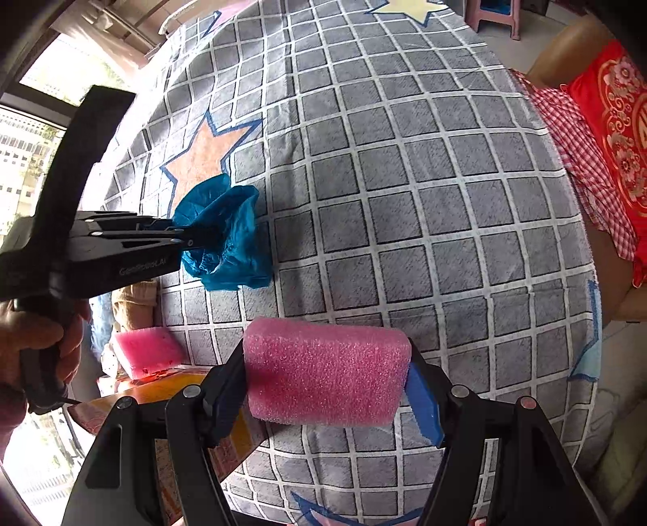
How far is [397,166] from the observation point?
0.574ft

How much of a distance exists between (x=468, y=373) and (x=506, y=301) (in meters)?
0.060

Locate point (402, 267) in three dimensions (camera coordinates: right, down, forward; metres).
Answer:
(0.054, -0.007, 0.171)

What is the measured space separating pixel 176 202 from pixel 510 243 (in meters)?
0.326

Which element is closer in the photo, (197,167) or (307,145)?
(307,145)

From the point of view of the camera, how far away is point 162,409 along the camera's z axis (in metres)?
0.065

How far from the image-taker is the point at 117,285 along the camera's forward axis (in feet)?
0.301

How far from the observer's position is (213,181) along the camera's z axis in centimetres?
17.2

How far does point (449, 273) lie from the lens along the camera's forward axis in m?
0.161

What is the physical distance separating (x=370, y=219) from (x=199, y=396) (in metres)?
0.156

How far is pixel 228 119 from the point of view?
225 mm

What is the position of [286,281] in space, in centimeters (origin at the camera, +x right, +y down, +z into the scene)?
(-3.1, 0.4, 19.4)

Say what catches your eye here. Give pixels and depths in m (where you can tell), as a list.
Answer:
- pink foam block [326,372]: 0.095 m
- red cushion [619,134]

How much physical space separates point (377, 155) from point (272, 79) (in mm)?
165

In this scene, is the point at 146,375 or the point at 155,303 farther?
the point at 155,303

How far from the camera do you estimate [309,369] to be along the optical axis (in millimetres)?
95

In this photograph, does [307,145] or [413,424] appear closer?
[413,424]

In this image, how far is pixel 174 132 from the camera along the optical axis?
10.01 inches
